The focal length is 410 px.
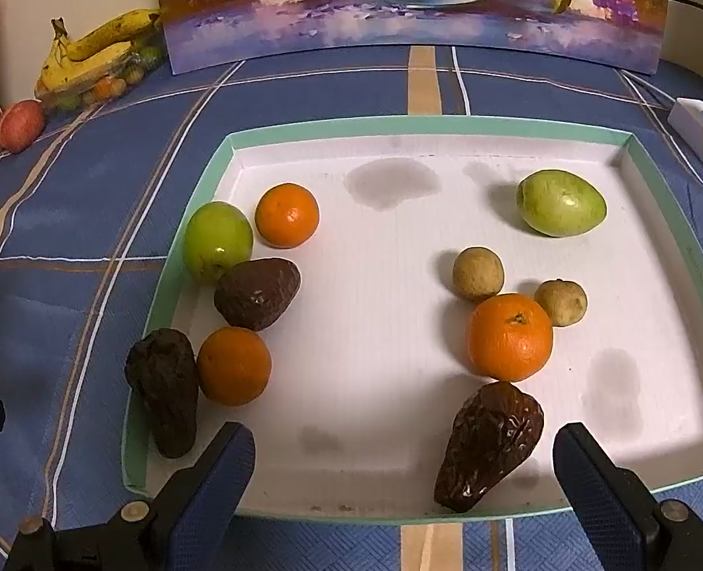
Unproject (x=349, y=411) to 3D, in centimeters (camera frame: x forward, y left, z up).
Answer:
(17.6, 0.2, -5.6)

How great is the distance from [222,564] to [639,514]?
163 millimetres

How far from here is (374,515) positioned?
149 millimetres

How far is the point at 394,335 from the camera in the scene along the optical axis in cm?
19.4

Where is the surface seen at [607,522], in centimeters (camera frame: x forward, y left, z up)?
(6.3, -5.4, -5.1)

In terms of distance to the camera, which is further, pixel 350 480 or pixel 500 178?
pixel 500 178

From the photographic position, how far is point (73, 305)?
0.24 metres

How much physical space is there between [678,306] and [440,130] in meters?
0.19

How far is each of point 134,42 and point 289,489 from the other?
54.5cm

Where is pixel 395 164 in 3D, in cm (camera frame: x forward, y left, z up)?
(26.6, -2.9, 8.2)

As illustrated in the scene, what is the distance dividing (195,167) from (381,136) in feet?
0.48

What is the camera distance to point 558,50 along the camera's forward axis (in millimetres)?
356

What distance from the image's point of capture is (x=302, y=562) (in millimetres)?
140

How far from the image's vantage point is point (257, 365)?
169 millimetres

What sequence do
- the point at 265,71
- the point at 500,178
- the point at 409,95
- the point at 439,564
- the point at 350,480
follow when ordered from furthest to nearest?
the point at 265,71, the point at 409,95, the point at 500,178, the point at 350,480, the point at 439,564

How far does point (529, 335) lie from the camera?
15.2 cm

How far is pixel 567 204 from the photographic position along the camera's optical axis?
19.1 centimetres

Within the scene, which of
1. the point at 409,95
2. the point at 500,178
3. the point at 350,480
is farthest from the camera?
the point at 409,95

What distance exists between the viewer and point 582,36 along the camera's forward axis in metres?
0.34

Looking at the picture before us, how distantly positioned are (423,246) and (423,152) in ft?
0.28

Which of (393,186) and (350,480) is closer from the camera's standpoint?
(350,480)

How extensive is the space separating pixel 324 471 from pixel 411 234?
5.35 inches

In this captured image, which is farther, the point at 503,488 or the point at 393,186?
the point at 393,186
